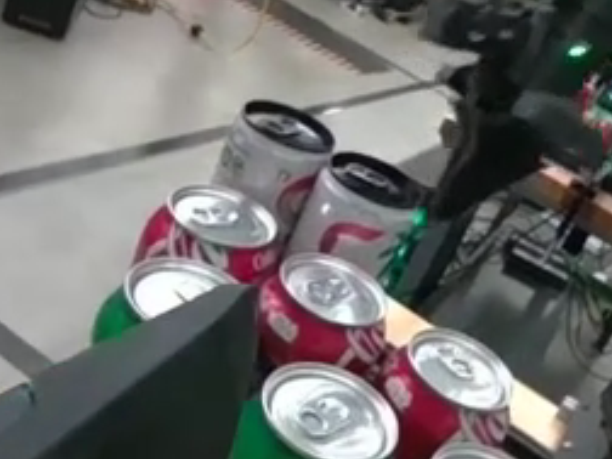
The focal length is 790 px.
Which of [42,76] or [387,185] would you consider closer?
[387,185]

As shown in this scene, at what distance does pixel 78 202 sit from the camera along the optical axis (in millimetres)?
2507

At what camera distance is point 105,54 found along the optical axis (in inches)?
139.27

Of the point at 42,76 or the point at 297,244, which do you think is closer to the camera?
the point at 297,244

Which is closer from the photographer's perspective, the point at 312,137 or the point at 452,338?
the point at 452,338

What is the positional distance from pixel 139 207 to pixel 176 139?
0.560 metres

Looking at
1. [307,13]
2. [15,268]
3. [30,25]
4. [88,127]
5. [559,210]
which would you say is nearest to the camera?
[559,210]

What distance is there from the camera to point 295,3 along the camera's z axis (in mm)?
5256

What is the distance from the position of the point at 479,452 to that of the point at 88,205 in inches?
90.86

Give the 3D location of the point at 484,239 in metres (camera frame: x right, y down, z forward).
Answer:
(0.624, 0.035, 2.699)

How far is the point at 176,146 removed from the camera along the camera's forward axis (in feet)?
10.032

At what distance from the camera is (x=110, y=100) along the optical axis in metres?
3.171

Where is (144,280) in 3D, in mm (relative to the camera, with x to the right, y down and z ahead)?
(-62, 20, 336)

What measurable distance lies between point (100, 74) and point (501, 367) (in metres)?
3.179

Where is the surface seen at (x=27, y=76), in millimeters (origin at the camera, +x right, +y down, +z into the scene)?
(-985, -563, 3089)

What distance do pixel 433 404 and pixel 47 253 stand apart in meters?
2.030

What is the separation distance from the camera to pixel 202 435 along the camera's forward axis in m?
0.096

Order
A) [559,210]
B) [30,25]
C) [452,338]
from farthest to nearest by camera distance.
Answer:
1. [30,25]
2. [559,210]
3. [452,338]

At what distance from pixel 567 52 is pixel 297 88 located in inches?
146.63

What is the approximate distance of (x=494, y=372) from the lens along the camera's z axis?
36.7cm

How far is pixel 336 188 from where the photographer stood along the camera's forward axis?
427 millimetres

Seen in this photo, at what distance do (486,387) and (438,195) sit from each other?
0.593 feet

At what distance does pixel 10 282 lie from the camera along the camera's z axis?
2.094m
